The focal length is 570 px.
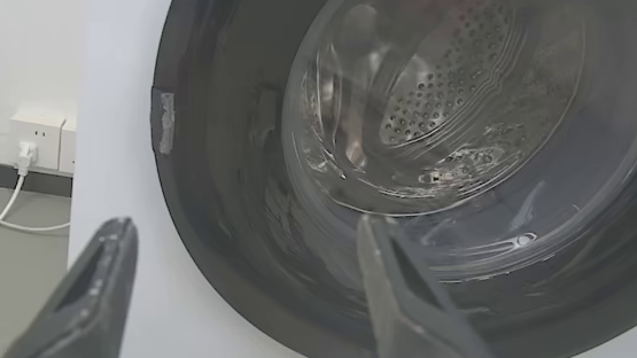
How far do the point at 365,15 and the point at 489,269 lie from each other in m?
0.259

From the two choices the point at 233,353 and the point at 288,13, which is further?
the point at 233,353

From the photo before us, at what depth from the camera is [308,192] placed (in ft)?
1.619

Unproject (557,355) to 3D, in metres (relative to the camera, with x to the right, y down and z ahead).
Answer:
(0.224, 0.166, 0.546)

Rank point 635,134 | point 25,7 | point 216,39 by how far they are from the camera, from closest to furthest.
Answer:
1. point 216,39
2. point 635,134
3. point 25,7

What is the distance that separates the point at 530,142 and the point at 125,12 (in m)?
0.369

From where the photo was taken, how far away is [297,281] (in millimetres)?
493

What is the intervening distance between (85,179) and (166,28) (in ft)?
0.505

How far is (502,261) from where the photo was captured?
53.7cm

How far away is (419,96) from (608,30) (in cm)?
15.2

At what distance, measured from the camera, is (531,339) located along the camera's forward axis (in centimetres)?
54.0

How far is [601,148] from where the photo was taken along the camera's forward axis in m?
0.510

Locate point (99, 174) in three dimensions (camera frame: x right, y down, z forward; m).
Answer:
(-0.181, -0.004, 0.452)

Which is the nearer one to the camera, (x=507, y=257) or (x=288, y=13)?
(x=288, y=13)

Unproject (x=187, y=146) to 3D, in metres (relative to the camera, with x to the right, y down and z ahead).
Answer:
(-0.099, -0.025, 0.418)

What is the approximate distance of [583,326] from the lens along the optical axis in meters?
0.539

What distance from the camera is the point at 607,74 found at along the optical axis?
48.6 cm

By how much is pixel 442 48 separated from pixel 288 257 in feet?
0.712

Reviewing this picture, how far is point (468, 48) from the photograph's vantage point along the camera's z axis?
48.4cm

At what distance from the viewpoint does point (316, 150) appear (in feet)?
1.608

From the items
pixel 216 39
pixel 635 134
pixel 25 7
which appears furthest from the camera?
pixel 25 7

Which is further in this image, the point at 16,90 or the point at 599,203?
the point at 16,90

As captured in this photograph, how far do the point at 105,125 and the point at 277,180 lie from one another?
0.145m
